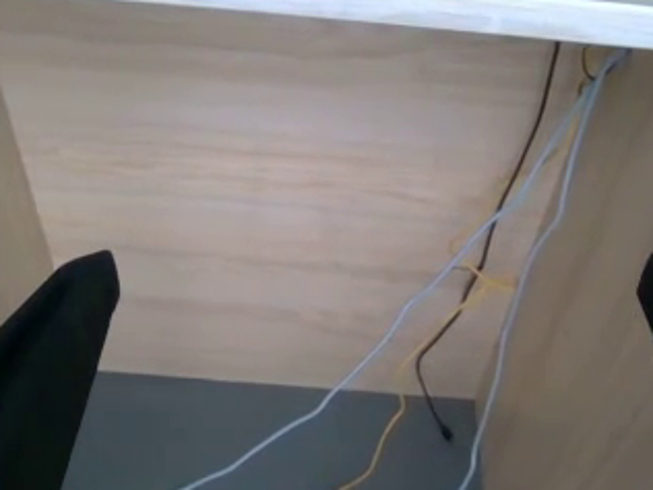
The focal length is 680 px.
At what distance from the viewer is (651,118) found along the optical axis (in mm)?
727

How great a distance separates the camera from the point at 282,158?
0.99 metres

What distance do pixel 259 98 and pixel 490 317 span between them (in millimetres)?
524

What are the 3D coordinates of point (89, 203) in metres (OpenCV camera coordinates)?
(-0.348, -0.056, 1.057)

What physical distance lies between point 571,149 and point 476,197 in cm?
14.9

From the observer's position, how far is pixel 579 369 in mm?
843

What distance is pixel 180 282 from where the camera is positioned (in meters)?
1.16

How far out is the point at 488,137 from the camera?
943mm

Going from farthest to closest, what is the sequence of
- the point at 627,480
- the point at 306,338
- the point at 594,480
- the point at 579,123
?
the point at 306,338 > the point at 579,123 > the point at 594,480 > the point at 627,480

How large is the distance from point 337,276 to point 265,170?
22.3cm

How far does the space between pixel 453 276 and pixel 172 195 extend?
1.460ft

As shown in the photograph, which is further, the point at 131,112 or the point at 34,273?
the point at 34,273

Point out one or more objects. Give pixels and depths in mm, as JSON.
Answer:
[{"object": "floor", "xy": [170, 431], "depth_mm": 1241}]

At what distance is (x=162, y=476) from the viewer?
118.0 cm

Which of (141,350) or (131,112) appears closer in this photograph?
(131,112)

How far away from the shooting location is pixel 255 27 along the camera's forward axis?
87.2 centimetres

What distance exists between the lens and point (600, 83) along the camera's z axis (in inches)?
32.91

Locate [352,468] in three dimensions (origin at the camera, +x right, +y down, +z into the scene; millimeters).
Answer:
(46, 395, 1202)
